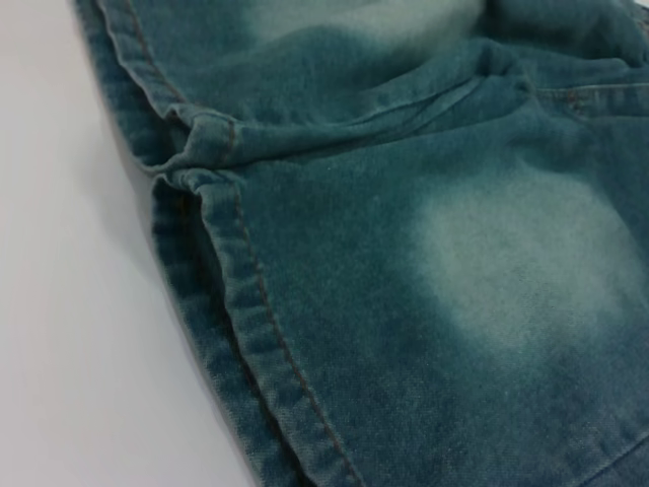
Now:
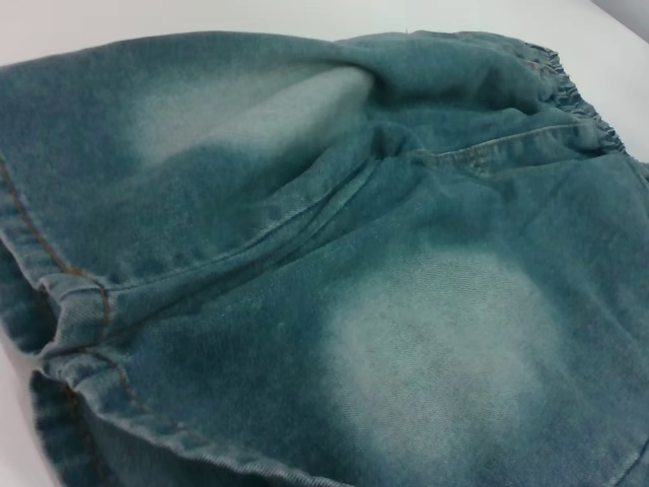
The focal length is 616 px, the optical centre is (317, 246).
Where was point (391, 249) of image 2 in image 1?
[488, 158]
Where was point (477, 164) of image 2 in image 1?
[576, 106]
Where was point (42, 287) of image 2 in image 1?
[171, 112]
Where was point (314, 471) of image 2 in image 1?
[395, 325]
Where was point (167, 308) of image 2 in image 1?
[278, 157]
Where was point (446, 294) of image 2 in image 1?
[535, 211]
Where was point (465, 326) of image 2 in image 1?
[551, 242]
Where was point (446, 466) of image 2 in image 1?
[521, 354]
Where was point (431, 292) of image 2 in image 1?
[521, 206]
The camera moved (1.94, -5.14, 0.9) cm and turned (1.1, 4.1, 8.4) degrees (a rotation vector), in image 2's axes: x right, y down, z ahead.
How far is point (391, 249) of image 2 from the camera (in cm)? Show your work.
Match in image 1: (488, 158)
Lens distortion: small
Without the rotation = (488, 158) rotated by (-1.1, -4.1, -8.4) degrees = (428, 151)
Disparity in y = 151 − 249 = -98 px
Pixels from centre = 151 − 246 = -95 px
Depth = (focal length × move down − pixels from centre × move ahead) ÷ disparity = (616 × (-5.14) − (-95) × 0.9) ÷ (-98) = (-3166.24 − (-85.5)) ÷ (-98) = -3080.74 ÷ (-98) = 31.4 cm
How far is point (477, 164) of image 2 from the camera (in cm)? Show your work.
Match in image 1: (576, 106)
Lens distortion: small
Without the rotation = (576, 106) rotated by (-1.1, -4.1, -8.4) degrees = (503, 90)
Disparity in y = 90 − 164 = -74 px
Pixels from centre = 90 − 246 = -156 px
Depth = (focal length × move down − pixels from centre × move ahead) ÷ disparity = (616 × (-5.14) − (-156) × 0.9) ÷ (-74) = (-3166.24 − (-140.4)) ÷ (-74) = -3025.84 ÷ (-74) = 40.9 cm
